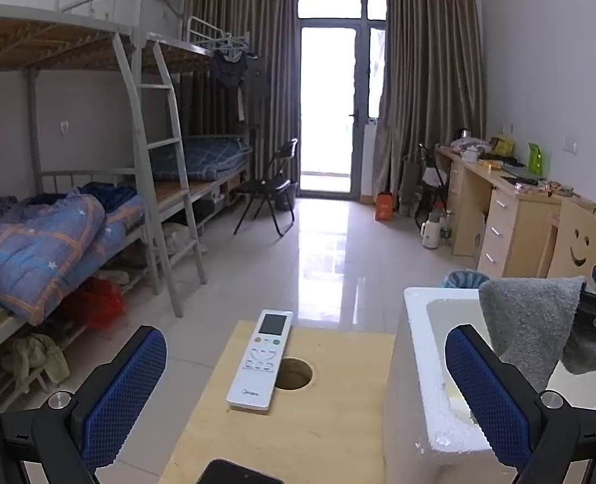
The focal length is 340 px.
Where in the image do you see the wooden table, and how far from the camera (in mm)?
(335,440), 298 mm

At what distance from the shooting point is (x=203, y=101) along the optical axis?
10.872 feet

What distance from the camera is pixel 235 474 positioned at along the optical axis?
0.247m

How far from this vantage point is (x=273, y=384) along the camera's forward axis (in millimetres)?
350

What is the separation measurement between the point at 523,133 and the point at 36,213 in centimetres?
311.3

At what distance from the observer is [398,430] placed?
22.0cm

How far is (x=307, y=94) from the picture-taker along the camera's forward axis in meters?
3.293

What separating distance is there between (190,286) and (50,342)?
0.916 meters

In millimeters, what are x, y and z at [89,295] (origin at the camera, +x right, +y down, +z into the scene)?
(-964, 256, 1349)

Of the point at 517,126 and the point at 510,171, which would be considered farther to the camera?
the point at 517,126

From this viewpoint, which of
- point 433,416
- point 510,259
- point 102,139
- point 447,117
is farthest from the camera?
point 447,117

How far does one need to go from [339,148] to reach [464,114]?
1.367 metres

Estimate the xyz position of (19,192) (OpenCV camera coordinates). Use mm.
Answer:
(-1746, -286, 1575)

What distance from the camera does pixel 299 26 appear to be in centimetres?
294.5

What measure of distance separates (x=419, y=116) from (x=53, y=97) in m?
3.137

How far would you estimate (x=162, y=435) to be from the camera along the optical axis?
0.965m

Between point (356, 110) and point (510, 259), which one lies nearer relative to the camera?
point (510, 259)

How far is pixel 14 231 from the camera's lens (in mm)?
859
